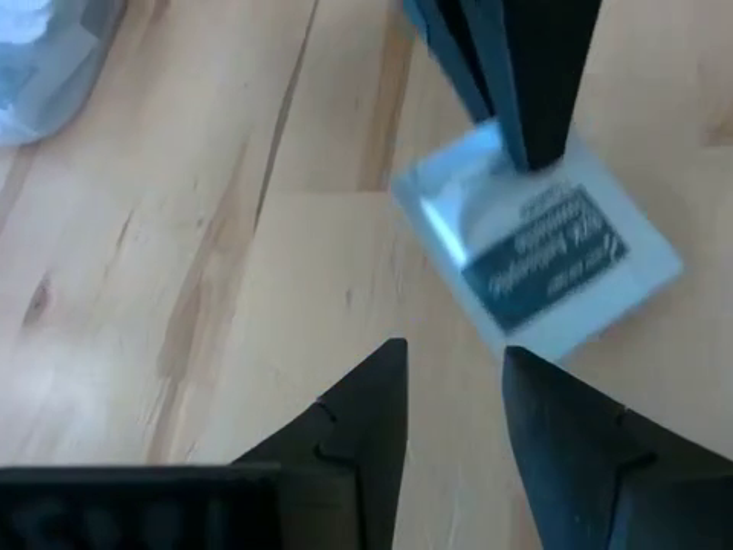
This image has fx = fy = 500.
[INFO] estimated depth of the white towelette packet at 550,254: 117 mm
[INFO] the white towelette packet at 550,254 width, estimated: 48 mm
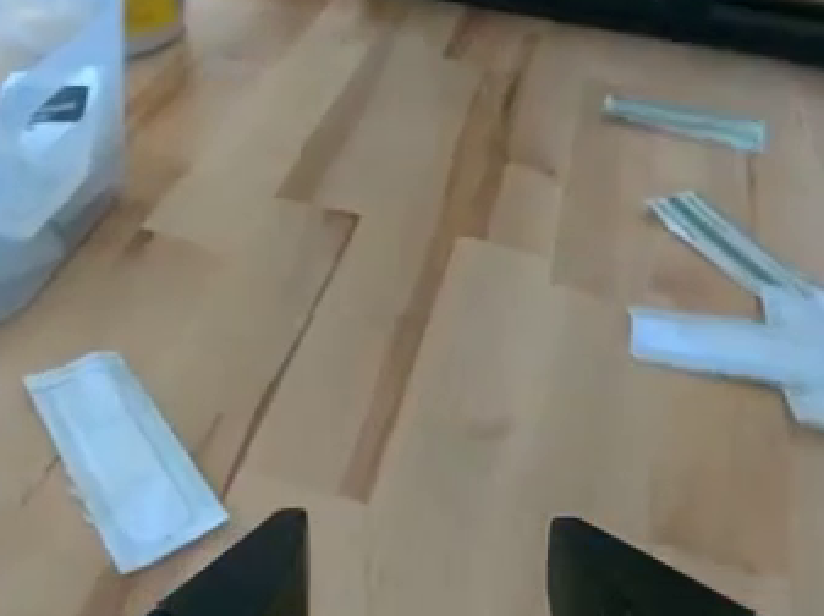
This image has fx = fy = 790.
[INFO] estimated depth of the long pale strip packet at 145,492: 246 mm
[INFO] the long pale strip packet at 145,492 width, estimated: 35 mm
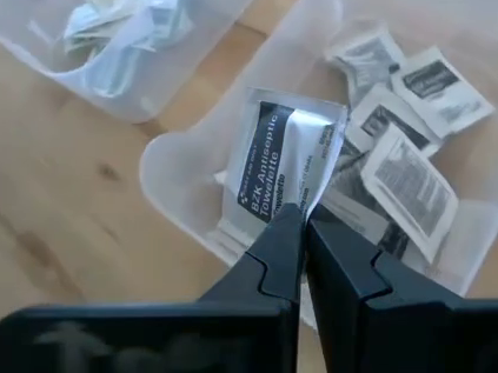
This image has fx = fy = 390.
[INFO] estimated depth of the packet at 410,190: 187 mm
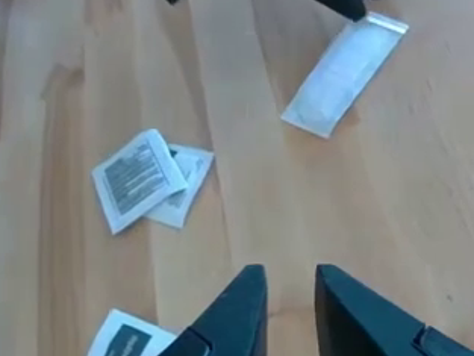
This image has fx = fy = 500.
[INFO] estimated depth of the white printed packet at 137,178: 304 mm
